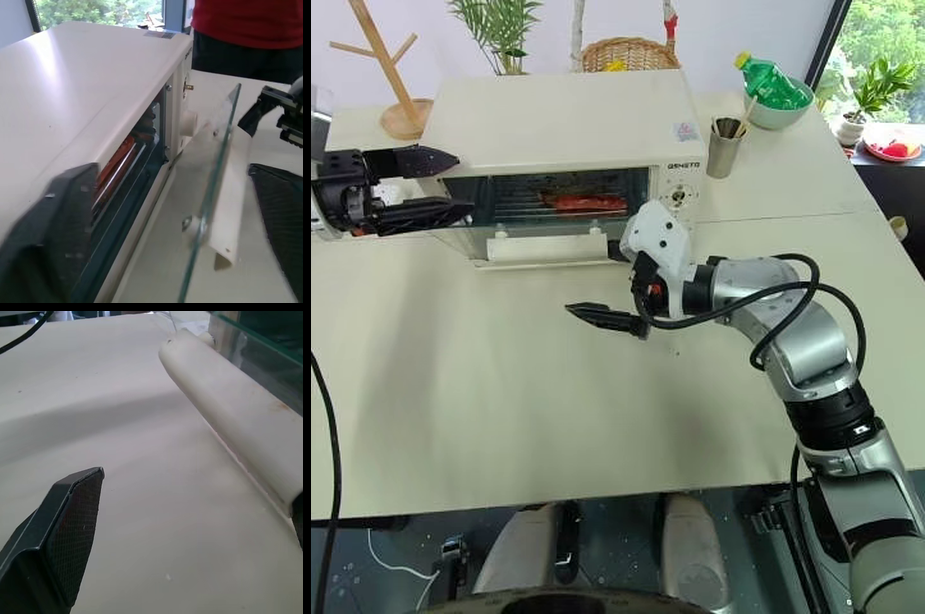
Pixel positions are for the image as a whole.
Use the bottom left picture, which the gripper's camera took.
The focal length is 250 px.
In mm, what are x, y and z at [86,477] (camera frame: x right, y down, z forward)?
(-23, 5, 88)

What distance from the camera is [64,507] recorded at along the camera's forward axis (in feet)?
0.23

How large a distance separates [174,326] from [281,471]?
68.1cm

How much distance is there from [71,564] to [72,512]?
1.4cm

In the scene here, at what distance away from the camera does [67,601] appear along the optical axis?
67 millimetres

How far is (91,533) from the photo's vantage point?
0.281 feet

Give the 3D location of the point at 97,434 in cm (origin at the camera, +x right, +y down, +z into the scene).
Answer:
(-6.9, -3.7, 32.7)

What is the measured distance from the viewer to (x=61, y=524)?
0.213ft

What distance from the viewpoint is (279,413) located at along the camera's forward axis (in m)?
0.10

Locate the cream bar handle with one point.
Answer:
[251, 447]

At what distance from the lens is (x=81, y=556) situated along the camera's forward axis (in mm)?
75

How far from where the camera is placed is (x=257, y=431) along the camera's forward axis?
0.309 ft

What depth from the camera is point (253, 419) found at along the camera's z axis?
98 mm
